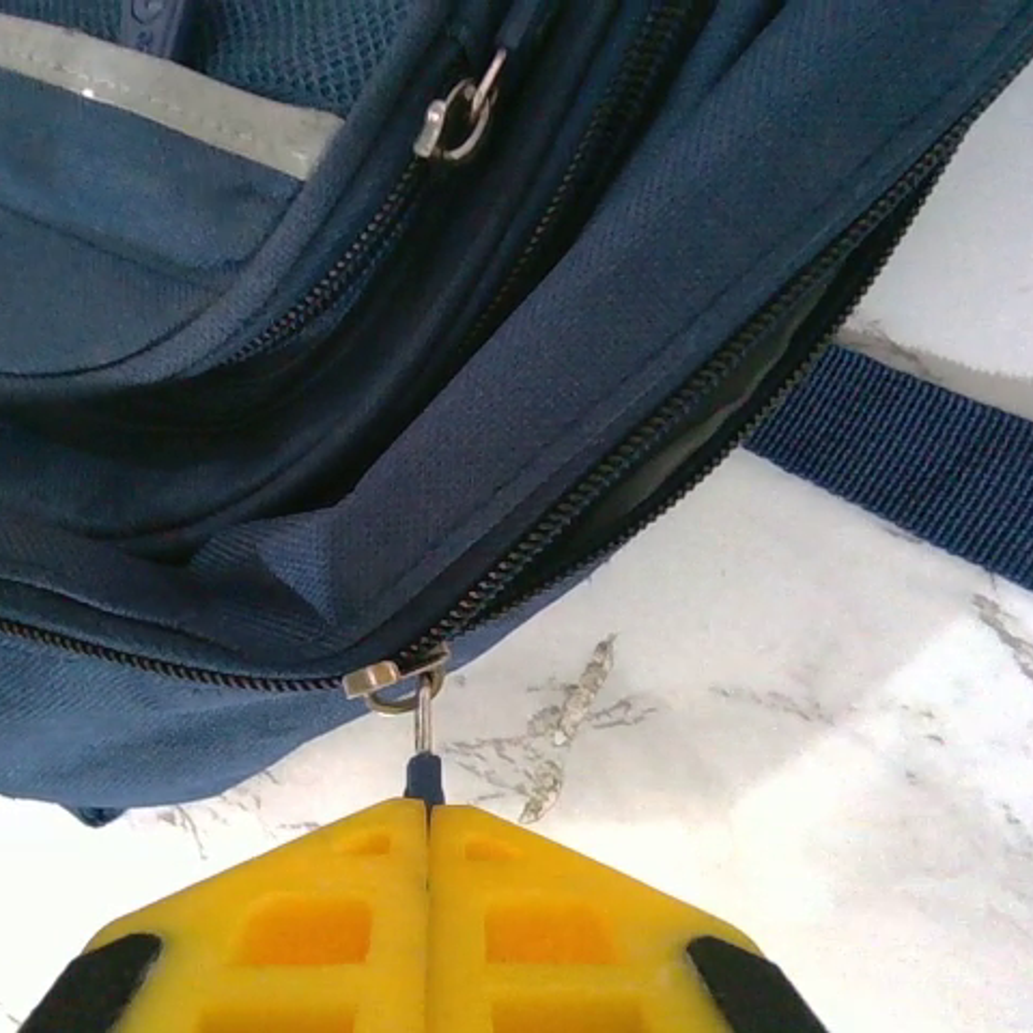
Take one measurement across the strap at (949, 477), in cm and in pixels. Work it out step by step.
Actual span ≈ 2.3 cm
Edges: (925, 538), (979, 402)
Span in pixels = √((979 - 925)² + (538 - 402)²) = 146 px
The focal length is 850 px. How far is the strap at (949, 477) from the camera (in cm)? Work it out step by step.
Distance from the camera = focal length × actual span / span in pixels = 850 × 2.3 / 146 = 13.4 cm
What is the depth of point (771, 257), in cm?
9.1
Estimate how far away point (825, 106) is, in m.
0.09
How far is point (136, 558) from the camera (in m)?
0.12
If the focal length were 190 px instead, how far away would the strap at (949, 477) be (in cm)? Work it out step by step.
Distance from the camera = focal length × actual span / span in pixels = 190 × 2.3 / 146 = 3.0 cm
